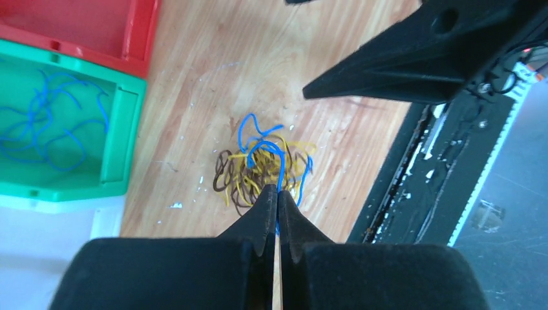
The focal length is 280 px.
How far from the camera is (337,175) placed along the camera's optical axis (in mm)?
368

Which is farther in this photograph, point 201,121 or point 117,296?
point 201,121

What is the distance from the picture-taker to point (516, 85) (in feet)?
1.321

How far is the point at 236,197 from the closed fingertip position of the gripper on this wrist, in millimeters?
204

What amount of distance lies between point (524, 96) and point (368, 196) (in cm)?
28.1

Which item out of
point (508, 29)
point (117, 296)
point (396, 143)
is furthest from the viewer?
point (396, 143)

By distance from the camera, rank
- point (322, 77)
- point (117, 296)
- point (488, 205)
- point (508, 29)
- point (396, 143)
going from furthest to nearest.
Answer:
point (488, 205) > point (396, 143) > point (322, 77) > point (508, 29) > point (117, 296)

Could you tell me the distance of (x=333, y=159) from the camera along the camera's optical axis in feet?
1.192

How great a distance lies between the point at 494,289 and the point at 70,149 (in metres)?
0.634

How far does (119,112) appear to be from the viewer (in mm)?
264

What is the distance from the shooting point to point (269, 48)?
327mm

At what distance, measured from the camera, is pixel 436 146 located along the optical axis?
1.288ft

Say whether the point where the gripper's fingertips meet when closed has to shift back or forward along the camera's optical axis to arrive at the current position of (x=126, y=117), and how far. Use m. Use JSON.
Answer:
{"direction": "forward", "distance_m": 0.122}

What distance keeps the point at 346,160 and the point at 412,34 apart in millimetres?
265

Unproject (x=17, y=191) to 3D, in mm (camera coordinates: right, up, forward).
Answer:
(-213, -27, 225)

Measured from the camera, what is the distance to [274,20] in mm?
324

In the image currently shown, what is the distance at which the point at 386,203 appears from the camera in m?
0.395

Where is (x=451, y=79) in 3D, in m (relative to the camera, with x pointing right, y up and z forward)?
(0.082, 0.037, 0.132)

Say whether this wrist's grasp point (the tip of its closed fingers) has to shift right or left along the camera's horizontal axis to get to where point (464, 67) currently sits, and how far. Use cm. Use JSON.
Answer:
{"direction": "right", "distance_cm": 8.6}

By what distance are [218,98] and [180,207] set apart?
5.40 inches

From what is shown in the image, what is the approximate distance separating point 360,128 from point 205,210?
222 mm

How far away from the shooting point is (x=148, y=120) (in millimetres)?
312

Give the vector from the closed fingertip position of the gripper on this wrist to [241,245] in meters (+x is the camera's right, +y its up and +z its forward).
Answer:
(-0.005, 0.006, -0.110)

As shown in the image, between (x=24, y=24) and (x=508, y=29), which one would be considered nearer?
(x=508, y=29)

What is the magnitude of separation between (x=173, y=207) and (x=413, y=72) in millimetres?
292

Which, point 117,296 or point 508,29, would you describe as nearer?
point 117,296

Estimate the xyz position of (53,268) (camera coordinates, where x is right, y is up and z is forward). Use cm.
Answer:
(-25.3, -12.4, 30.9)
